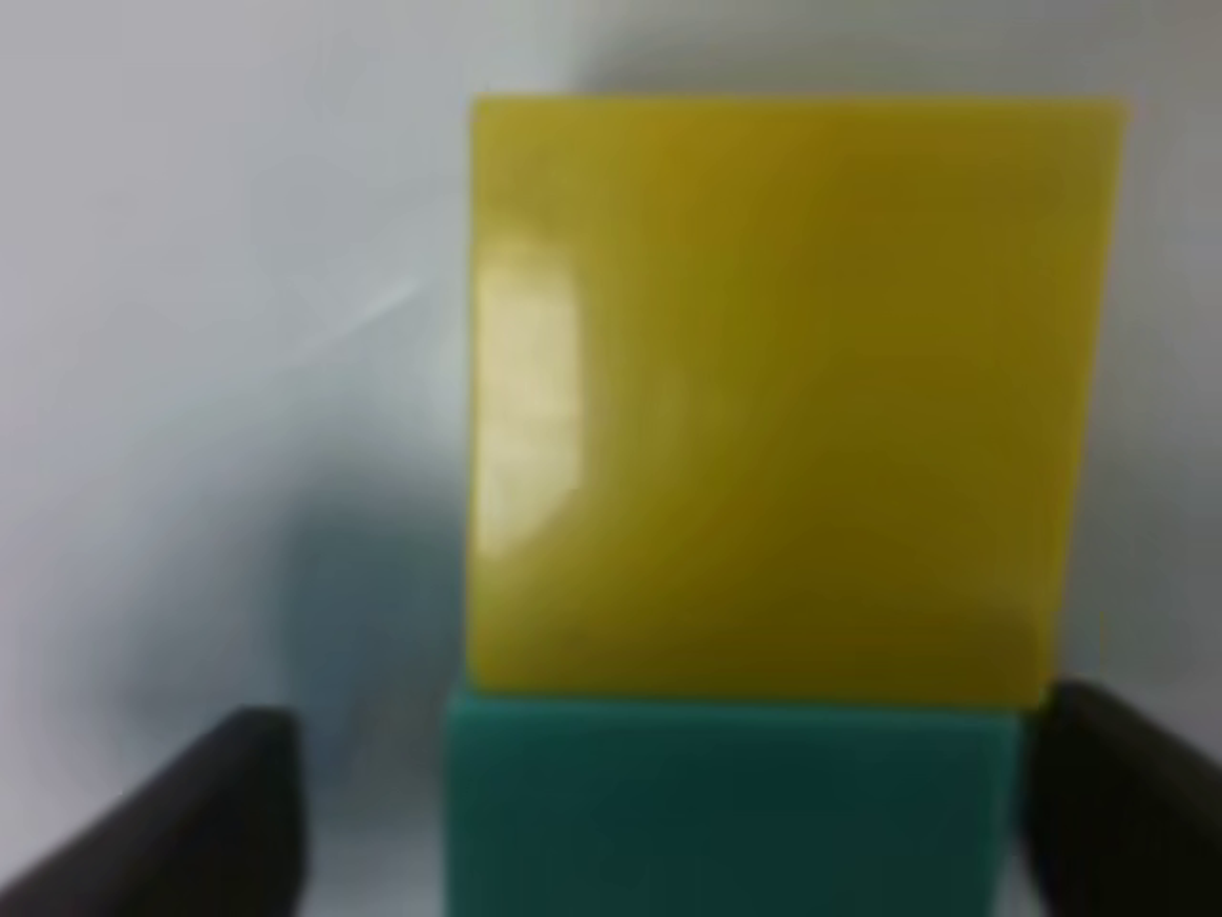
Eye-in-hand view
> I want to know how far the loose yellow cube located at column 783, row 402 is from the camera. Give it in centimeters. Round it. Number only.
9
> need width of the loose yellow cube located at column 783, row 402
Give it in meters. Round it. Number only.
0.05
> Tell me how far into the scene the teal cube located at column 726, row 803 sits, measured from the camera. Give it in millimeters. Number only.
97
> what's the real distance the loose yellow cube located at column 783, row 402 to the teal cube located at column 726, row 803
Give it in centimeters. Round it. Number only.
3
